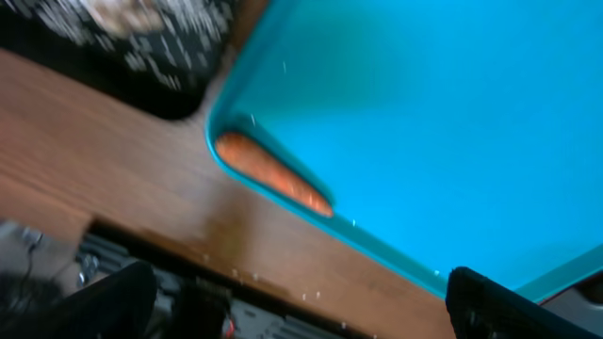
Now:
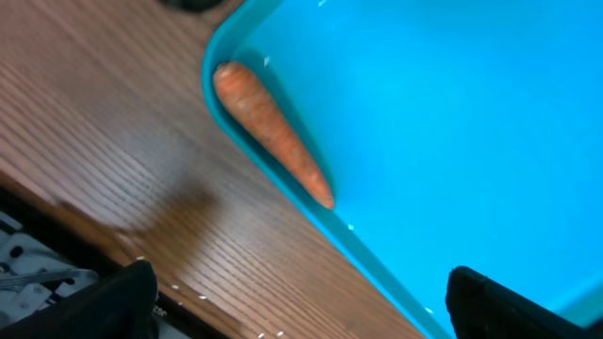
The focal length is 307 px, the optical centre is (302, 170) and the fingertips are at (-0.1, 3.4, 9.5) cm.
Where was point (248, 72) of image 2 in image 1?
[238, 138]
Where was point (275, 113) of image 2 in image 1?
[267, 161]
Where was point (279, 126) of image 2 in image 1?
[272, 170]
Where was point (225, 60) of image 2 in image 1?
[220, 134]
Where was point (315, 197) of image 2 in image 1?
[315, 211]
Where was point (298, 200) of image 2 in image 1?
[303, 214]
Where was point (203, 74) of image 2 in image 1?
[209, 147]
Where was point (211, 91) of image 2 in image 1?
[217, 155]
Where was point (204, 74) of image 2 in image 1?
[209, 147]
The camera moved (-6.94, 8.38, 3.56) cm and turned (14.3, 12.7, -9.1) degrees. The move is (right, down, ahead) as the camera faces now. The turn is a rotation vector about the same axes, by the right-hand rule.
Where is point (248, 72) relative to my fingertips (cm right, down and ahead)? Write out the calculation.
In image 1: (238, 138)
Lens distortion: small
Without the rotation = (238, 138) rotated by (-14.3, -12.7, 9.1) degrees = (162, 199)
Shift in y = 199 - 72 = 127 px
Pixels from centre = 199 - 170 = 29 px
Depth = (focal length * move down - pixels from centre * move ahead) / shift = (307 * 8.38 - 29 * 3.56) / 127 = (2572.66 - 103.24) / 127 = 2469.42 / 127 = 19.4 cm
Right of the camera = (x - centre x) * depth / focal length = (248 - 302) * 19.4 / 307 = -3.4 cm
Down from the camera = (y - centre y) * depth / focal length = (72 - 170) * 19.4 / 307 = -6.2 cm
From the fingertips = (right, down, depth) - fingertips = (-3.4, -6.2, 19.4) - (-0.1, 3.4, 9.5) = (-3.3, -9.6, 9.9) cm
Between the fingers? no
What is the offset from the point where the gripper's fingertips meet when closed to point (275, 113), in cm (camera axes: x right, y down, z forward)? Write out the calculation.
In image 1: (267, 161)
Lens distortion: small
Without the rotation = (267, 161) rotated by (-14.3, -12.7, 9.1) degrees = (189, 229)
Shift in y = 229 - 113 = 116 px
Pixels from centre = 229 - 170 = 59 px
Depth = (focal length * move down - pixels from centre * move ahead) / shift = (307 * 8.38 - 59 * 3.56) / 116 = (2572.66 - 210.04) / 116 = 2362.62 / 116 = 20.4 cm
Right of the camera = (x - centre x) * depth / focal length = (275 - 302) * 20.4 / 307 = -1.8 cm
Down from the camera = (y - centre y) * depth / focal length = (113 - 170) * 20.4 / 307 = -3.8 cm
From the fingertips = (right, down, depth) - fingertips = (-1.8, -3.8, 20.4) - (-0.1, 3.4, 9.5) = (-1.7, -7.2, 10.9) cm
Between the fingers? no
